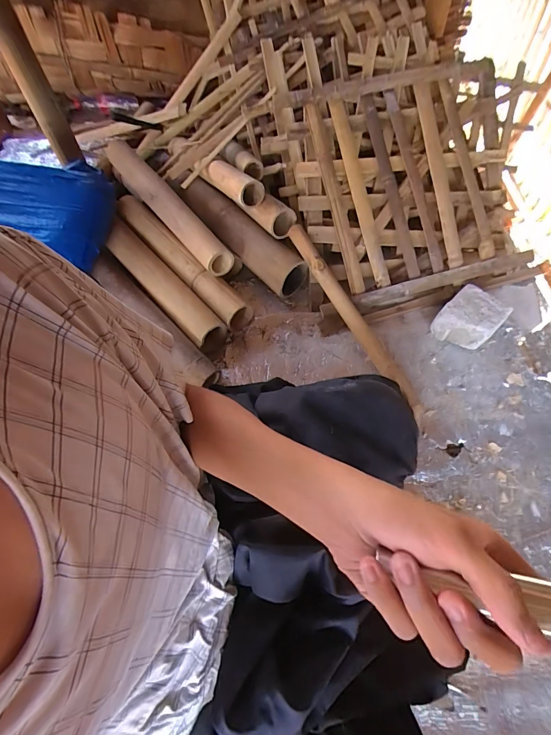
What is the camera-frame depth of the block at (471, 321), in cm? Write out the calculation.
Edges: (484, 290), (441, 341)
True size across the view ≈ 15.5 cm
Apparent size = √((484 − 441)² + (341 − 290)²) = 67 px
Focal length ≈ 370 px
Distance from the camera = focal length × true size ÷ apparent size = 370 × 15.5 ÷ 67 = 85.6 cm
